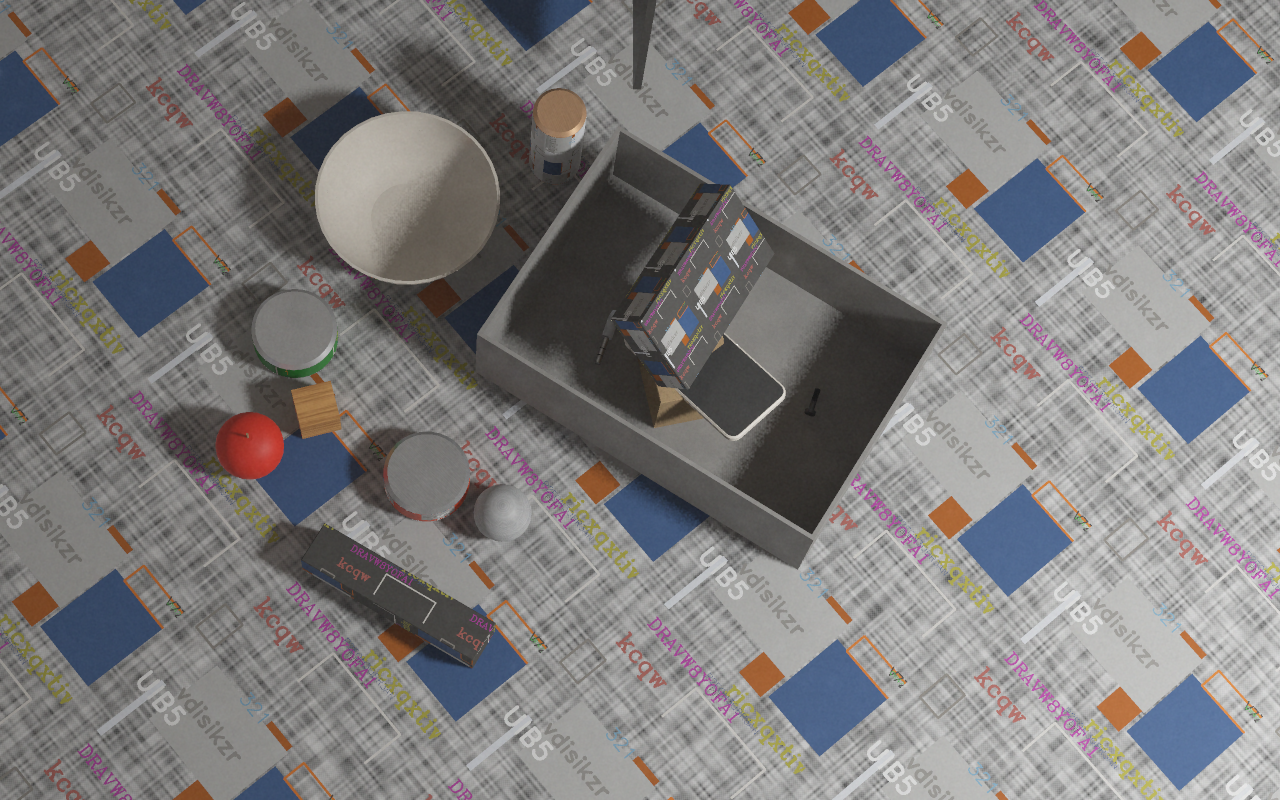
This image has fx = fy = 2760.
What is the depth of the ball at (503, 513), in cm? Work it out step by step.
Physical span ≈ 5.6 cm
Edge pixels: (503, 484), (503, 541)
Apparent span = 541 - 484 = 57 px
Distance from the camera = focal length · physical span / apparent span = 2760 · 5.6 / 57 = 271.2 cm
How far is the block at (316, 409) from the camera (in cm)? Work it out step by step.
Physical span ≈ 4.8 cm
Edge pixels: (310, 385), (322, 433)
Apparent span = √((322 - 310)² + (433 - 385)²) = 49 px
Distance from the camera = focal length · physical span / apparent span = 2760 · 4.8 / 49 = 270.4 cm
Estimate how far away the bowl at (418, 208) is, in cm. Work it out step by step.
Physical span ≈ 18.0 cm
Edge pixels: (344, 134), (470, 260)
Apparent span = √((470 - 344)² + (260 - 134)²) = 178 px
Distance from the camera = focal length · physical span / apparent span = 2760 · 18.0 / 178 = 279.1 cm
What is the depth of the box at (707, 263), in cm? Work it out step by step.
Physical span ≈ 18.8 cm
Edge pixels: (643, 364), (744, 207)
Apparent span = √((744 - 643)² + (364 - 207)²) = 187 px
Distance from the camera = focal length · physical span / apparent span = 2760 · 18.8 / 187 = 277.5 cm
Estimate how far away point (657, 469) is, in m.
2.719
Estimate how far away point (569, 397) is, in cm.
267.7
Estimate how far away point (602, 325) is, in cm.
280.3
